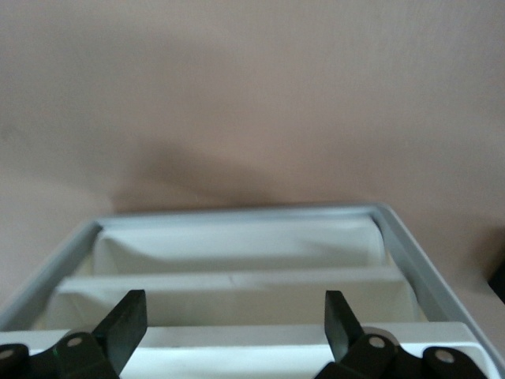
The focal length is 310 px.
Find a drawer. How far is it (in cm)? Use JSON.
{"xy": [237, 253], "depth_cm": 29.6}
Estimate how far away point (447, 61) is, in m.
0.23
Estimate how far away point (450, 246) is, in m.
0.30
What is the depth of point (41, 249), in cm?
33.5
